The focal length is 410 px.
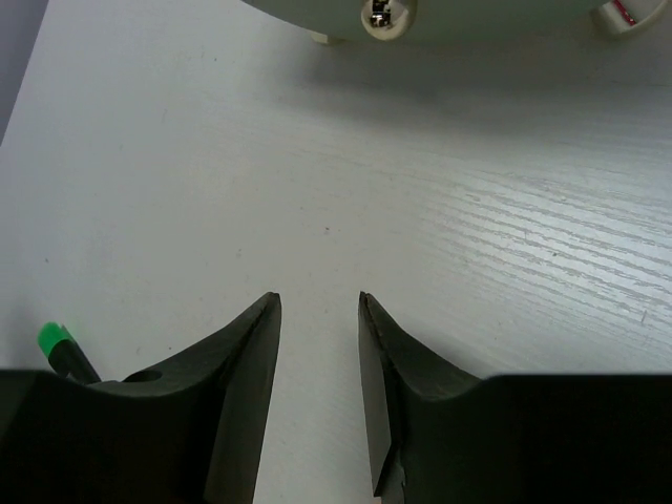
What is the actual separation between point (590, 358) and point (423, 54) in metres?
0.17

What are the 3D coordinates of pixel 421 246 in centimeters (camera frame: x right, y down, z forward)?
(4.2, -0.6, 20.2)

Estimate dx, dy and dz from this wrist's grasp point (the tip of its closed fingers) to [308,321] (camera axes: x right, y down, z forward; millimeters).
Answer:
(-10, 19, 82)

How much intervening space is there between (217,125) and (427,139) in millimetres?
170

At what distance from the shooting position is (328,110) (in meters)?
0.25

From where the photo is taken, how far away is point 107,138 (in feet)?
1.31

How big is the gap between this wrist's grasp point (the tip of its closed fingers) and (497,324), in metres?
0.08

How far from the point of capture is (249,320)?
11.3cm

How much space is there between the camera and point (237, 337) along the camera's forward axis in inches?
3.93

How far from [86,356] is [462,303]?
32.6 centimetres

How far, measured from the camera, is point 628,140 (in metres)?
0.16

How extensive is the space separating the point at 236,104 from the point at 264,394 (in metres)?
0.24

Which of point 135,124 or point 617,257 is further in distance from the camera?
point 135,124

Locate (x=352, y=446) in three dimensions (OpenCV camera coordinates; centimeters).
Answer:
(0.8, 9.4, 20.4)

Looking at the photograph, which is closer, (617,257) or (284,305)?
(617,257)

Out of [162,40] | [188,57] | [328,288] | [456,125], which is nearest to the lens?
[456,125]

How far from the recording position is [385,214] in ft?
0.71

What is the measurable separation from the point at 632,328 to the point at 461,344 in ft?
0.21

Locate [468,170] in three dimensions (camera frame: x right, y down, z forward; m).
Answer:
(0.063, -0.042, 0.196)

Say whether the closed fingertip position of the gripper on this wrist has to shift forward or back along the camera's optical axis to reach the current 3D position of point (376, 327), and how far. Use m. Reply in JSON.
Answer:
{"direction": "back", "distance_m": 0.041}

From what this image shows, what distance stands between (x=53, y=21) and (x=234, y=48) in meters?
0.40

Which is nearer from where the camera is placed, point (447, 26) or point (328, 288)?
point (447, 26)

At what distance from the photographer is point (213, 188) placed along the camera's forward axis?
0.30 metres

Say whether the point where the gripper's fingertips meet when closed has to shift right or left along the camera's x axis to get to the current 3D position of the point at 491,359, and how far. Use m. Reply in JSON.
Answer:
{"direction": "right", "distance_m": 0.073}

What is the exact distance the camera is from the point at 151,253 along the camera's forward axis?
325 millimetres

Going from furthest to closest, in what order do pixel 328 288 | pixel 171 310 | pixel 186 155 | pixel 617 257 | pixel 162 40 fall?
1. pixel 162 40
2. pixel 186 155
3. pixel 171 310
4. pixel 328 288
5. pixel 617 257

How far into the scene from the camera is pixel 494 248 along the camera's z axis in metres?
0.18
